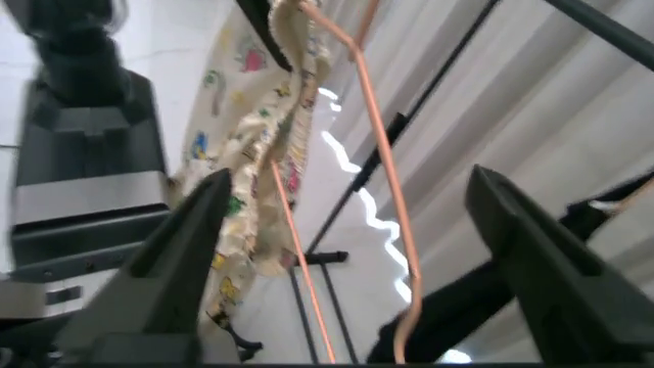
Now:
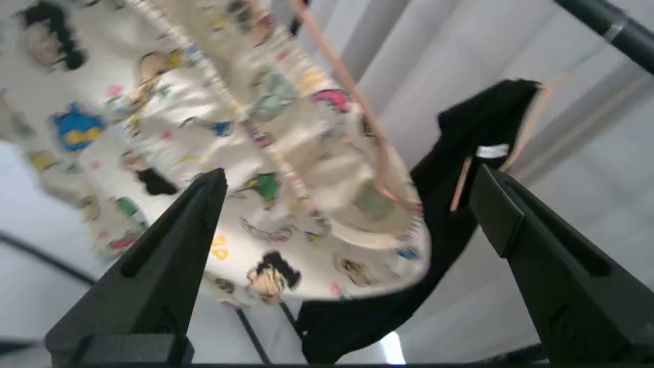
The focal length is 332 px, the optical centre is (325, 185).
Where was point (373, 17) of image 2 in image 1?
[492, 95]
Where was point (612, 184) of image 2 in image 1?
out of view
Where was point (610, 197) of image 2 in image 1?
out of view
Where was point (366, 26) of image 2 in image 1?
[484, 102]
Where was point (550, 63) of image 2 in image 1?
out of view
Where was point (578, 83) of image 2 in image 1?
out of view
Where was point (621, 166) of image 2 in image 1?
out of view
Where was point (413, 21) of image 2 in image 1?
[533, 103]
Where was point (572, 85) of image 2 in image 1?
out of view
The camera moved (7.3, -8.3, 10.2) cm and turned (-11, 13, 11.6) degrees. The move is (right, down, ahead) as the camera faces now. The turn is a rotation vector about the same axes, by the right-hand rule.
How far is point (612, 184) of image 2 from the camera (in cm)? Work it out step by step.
Same point in image 1: out of view, so can't triangulate
Estimated depth ≈ 69.6 cm
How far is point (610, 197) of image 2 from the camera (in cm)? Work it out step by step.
Same point in image 1: out of view, so can't triangulate
Estimated depth ≈ 70.4 cm
